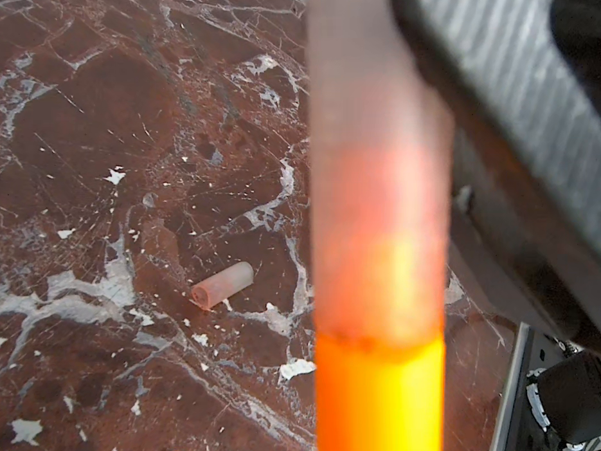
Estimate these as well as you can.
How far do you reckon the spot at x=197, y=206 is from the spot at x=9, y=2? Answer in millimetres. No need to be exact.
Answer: 179
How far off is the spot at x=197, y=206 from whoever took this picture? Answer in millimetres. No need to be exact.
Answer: 313
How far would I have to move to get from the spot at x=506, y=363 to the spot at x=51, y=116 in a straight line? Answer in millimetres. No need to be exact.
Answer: 398
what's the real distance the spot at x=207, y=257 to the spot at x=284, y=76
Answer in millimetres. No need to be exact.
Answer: 249
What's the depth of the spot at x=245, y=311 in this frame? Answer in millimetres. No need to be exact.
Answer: 282
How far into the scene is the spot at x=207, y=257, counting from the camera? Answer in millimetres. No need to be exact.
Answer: 293
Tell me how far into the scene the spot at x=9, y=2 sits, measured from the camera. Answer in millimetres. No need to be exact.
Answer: 337
